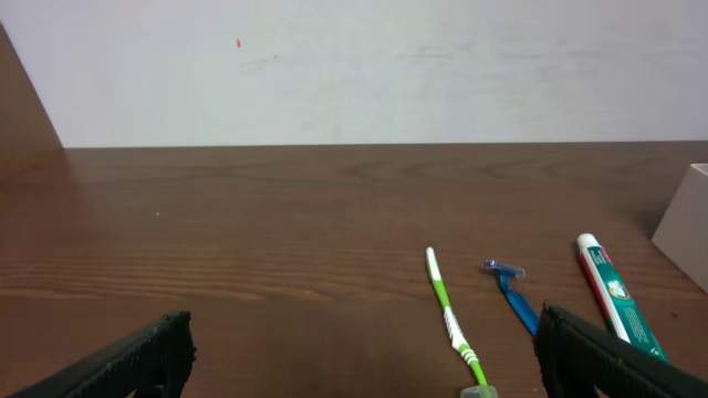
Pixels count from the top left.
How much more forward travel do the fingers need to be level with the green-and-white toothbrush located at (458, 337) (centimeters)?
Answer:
Around 12.8 centimeters
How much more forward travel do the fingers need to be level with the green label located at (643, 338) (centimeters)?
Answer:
Around 12.1 centimeters
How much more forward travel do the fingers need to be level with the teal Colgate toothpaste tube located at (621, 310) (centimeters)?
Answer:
Around 14.4 centimeters
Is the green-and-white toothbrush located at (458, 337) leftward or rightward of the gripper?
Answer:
Right
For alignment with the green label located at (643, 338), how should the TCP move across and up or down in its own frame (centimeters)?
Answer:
Right: 21.3 centimeters and down: 13.6 centimeters
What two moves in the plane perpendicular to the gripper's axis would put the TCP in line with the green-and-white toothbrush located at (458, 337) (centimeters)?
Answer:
Right: 7.8 centimeters and down: 14.3 centimeters
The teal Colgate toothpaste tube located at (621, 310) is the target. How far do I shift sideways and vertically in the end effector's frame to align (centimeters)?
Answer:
Right: 21.0 centimeters and down: 13.0 centimeters
